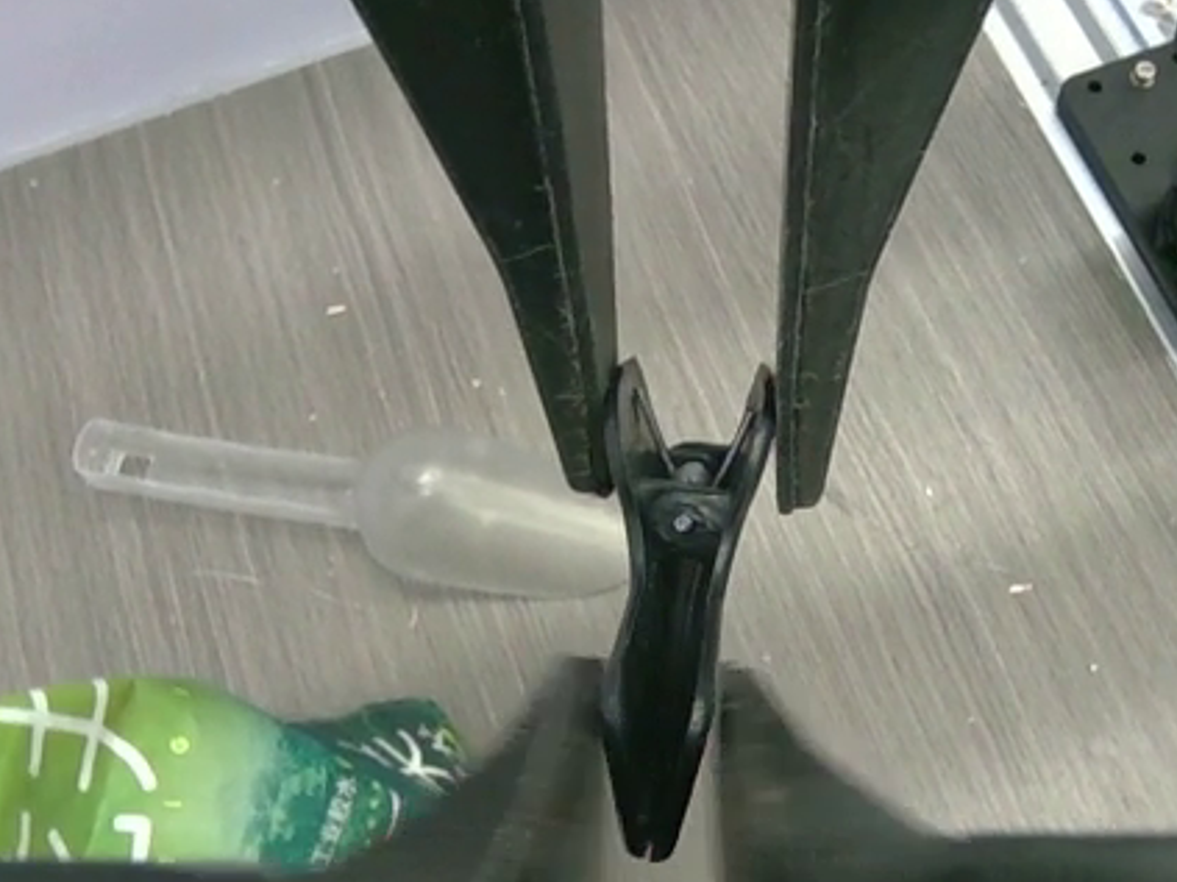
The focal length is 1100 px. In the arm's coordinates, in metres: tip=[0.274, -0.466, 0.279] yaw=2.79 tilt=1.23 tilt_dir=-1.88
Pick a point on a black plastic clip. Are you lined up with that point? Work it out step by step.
Black plastic clip: at (691, 493)
Spot straight below the gripper: (659, 690)
Error right in the image: about 0.006 m
Error up in the image: about 0.022 m
Image right, in the arm's axes = (cos(yaw), sin(yaw)) = (cos(2.79), sin(2.79)) = (-0.939, 0.344)
Image up, in the arm's axes = (-sin(yaw), cos(yaw)) = (-0.344, -0.939)
Move = error right * image right + error up * image up = 0.006 * (-0.939, 0.344) + 0.022 * (-0.344, -0.939) = (-0.013, -0.019) m
New position = tip + move = (0.274, -0.466) + (-0.013, -0.019) = (0.261, -0.485) m
Distance to move = sqrt((-0.013)^2 + (-0.019)^2) = 0.023 m
Lined up (within 0.02 m)? 0.023 >= 0.02, so no
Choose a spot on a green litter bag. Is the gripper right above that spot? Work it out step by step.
Green litter bag: at (98, 772)
Spot straight below the gripper: (659, 690)
Error right in the image: about -0.138 m
Error up in the image: about 0.004 m
Image right, in the arm's axes = (cos(yaw), sin(yaw)) = (cos(2.79), sin(2.79)) = (-0.939, 0.344)
Image up, in the arm's axes = (-sin(yaw), cos(yaw)) = (-0.344, -0.939)
Move = error right * image right + error up * image up = -0.138 * (-0.939, 0.344) + 0.004 * (-0.344, -0.939) = (0.128, -0.051) m
New position = tip + move = (0.274, -0.466) + (0.128, -0.051) = (0.402, -0.517) m
Distance to move = sqrt(0.128^2 + (-0.051)^2) = 0.138 m
Lined up (within 0.02 m)? 0.138 >= 0.02, so no
